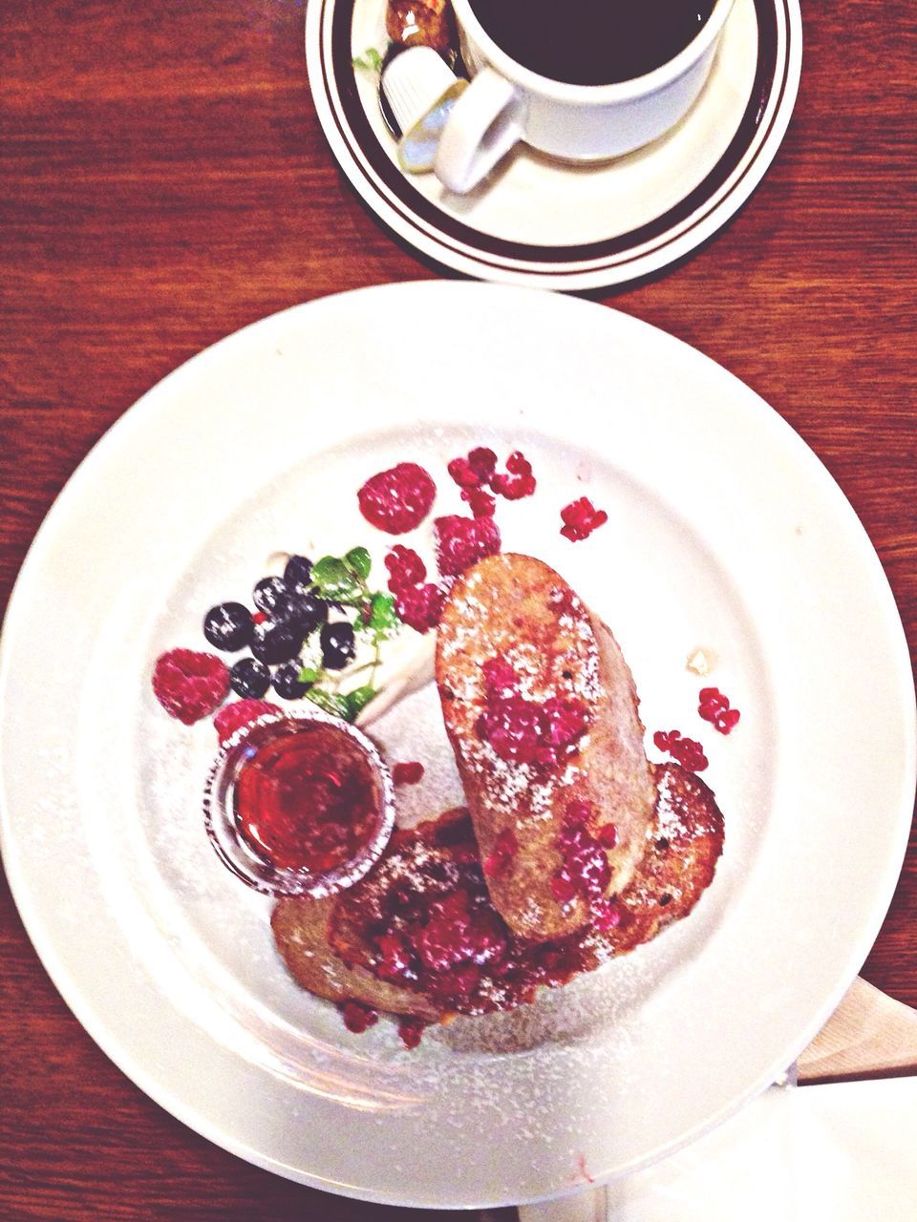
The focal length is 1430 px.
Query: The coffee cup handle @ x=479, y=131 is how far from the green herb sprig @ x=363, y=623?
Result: About 6.2 inches apart.
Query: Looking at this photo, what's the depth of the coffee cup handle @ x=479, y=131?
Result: Maybe 15.4 inches.
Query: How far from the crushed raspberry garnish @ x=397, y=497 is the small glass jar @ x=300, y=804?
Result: About 4.0 inches.
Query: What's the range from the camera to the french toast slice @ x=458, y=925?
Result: It's roughly 17.6 inches from the lens.
